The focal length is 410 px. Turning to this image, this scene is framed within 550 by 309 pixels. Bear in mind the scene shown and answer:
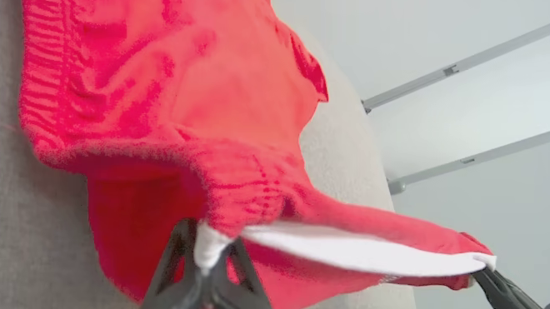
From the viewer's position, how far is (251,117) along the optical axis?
0.652 feet

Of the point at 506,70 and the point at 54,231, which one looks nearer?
the point at 54,231

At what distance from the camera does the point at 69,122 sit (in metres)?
0.145

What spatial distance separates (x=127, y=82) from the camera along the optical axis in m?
0.154

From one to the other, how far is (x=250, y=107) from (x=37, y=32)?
0.314 feet

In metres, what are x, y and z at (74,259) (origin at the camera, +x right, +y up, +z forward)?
(-0.083, -0.043, 0.157)

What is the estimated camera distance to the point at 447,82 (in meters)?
1.314

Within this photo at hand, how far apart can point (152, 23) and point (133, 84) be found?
3.2 cm

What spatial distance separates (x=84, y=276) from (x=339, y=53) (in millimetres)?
1050

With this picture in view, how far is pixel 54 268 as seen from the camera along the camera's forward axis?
14.8 cm

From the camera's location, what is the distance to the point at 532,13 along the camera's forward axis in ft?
3.666

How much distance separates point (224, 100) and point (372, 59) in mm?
1054

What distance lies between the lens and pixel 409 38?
3.704 ft

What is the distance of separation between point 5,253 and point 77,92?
0.065 metres

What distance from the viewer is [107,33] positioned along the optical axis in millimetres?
163

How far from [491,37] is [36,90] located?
1.242m

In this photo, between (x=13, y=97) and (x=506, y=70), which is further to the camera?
(x=506, y=70)

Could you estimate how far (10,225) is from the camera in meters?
0.137

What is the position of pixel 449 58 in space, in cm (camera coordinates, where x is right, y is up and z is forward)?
(46.9, 25.7, 122.3)

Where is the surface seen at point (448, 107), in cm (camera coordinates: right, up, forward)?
(55.4, 14.8, 143.4)
